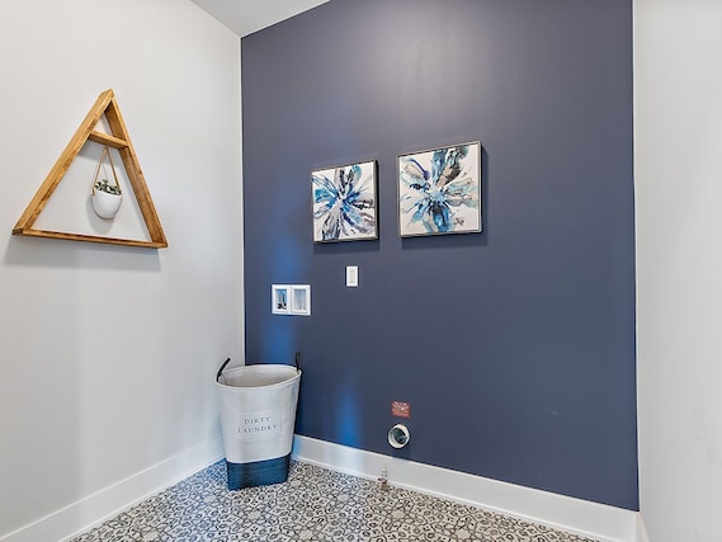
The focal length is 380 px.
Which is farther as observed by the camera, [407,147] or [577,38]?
[407,147]

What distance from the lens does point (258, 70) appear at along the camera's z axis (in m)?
2.36

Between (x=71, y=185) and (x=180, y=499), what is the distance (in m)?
1.47

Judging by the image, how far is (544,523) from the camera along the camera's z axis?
1520mm

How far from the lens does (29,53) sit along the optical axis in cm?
146

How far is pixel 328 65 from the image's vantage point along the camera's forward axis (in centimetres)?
210

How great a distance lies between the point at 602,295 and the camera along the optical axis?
1443 mm

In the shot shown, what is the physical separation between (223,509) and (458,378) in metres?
1.19

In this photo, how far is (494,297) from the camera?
1.65 meters

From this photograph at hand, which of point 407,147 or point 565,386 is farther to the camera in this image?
point 407,147

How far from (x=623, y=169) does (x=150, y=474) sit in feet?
8.07

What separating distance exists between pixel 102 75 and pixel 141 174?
1.45 feet

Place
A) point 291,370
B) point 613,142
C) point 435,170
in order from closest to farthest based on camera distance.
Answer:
point 613,142
point 435,170
point 291,370

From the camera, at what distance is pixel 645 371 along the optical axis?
1.27 meters

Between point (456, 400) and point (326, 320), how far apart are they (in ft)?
2.60

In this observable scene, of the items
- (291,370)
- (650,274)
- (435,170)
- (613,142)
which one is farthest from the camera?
(291,370)

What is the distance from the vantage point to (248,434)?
1817 millimetres

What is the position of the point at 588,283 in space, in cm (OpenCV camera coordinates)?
(90, 5, 147)

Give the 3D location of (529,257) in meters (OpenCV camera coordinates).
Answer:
(0.71, -0.06, 1.58)

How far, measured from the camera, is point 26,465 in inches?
56.1

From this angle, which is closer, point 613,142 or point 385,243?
point 613,142

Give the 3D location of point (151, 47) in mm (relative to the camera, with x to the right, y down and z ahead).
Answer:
(-1039, -1110, 1902)

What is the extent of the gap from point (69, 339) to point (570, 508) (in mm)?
2129
